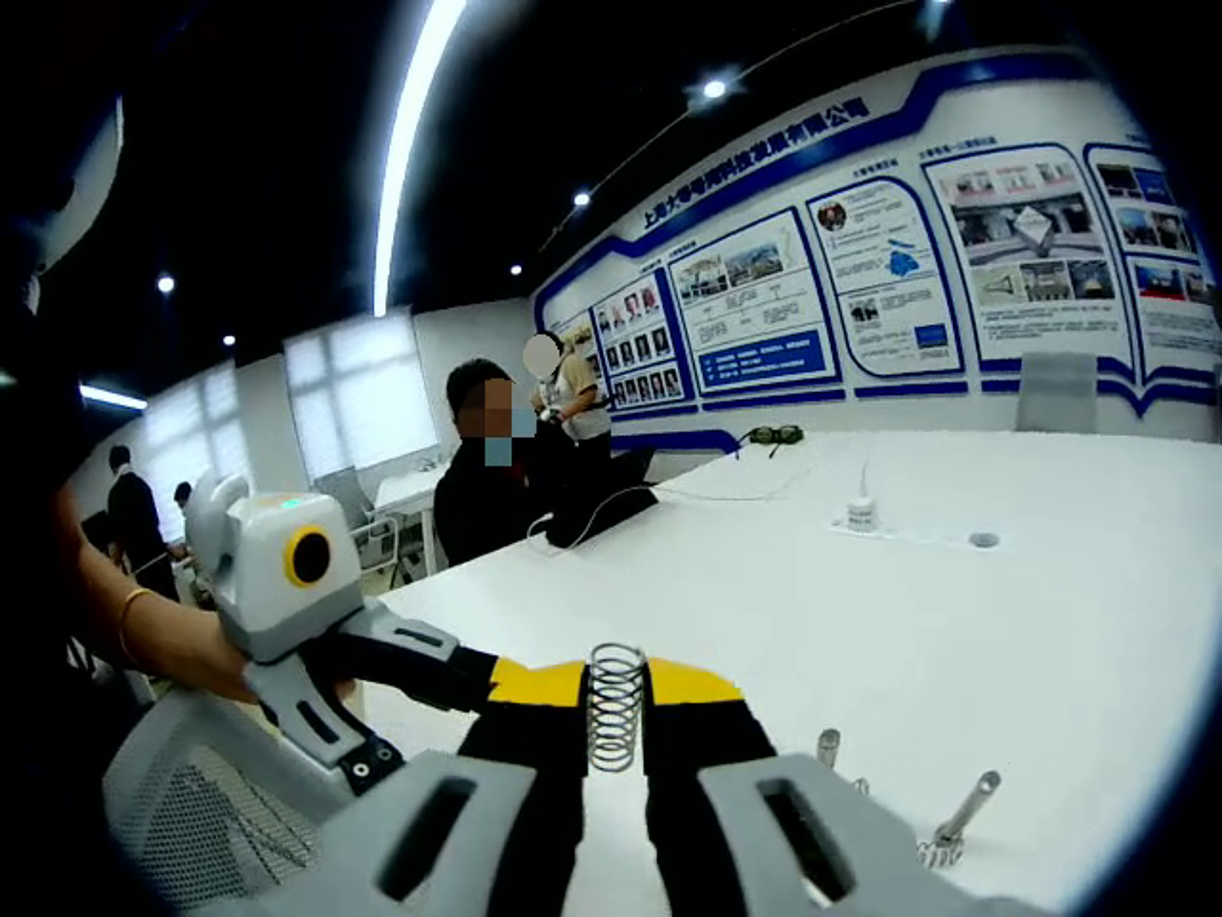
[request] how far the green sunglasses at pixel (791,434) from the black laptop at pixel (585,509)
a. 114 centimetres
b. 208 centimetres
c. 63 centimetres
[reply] c.
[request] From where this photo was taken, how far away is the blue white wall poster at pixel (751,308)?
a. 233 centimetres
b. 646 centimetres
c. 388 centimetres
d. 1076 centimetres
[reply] a.
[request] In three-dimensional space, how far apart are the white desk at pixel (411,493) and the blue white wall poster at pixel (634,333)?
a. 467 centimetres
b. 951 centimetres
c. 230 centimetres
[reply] c.
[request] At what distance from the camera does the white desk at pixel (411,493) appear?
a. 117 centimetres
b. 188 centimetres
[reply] b.
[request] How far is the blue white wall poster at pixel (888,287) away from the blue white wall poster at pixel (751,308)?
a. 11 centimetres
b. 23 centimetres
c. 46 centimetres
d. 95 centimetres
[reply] d.
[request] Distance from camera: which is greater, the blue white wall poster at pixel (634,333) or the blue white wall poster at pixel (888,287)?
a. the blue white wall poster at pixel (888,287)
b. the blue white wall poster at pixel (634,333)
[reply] b.
